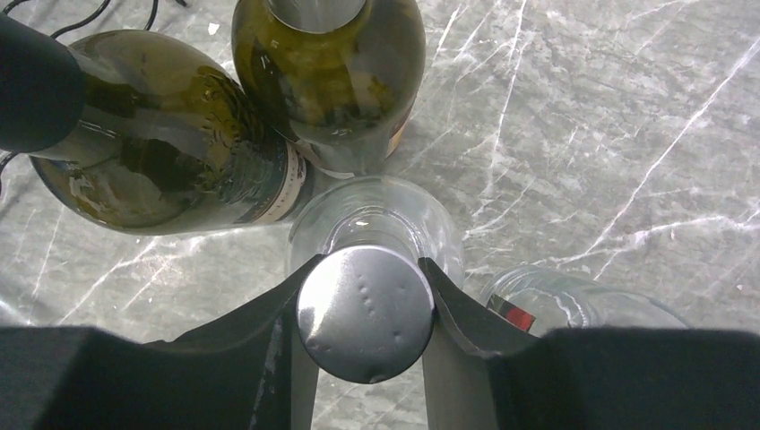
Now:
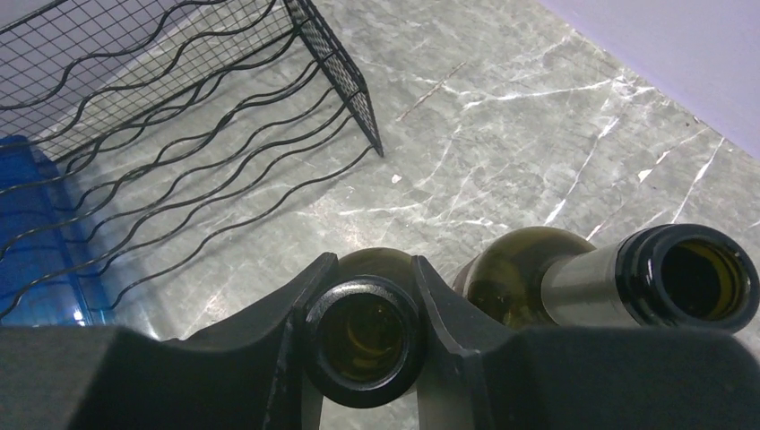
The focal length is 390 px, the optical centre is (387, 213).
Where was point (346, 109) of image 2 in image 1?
out of view
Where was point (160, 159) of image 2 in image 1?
out of view
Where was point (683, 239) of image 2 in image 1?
moved
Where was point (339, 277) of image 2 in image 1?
moved
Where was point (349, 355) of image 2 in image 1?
moved
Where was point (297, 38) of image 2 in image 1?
out of view
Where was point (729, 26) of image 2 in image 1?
out of view
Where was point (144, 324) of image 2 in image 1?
out of view
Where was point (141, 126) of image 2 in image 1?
out of view
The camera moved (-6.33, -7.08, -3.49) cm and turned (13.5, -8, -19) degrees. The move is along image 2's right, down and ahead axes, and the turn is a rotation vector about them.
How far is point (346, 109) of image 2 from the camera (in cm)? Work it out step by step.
Same point in image 1: out of view, so can't triangulate
Depth by eye ≈ 43.2 cm
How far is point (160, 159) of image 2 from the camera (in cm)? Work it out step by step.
Same point in image 1: out of view, so can't triangulate
Depth by eye ≈ 42.6 cm
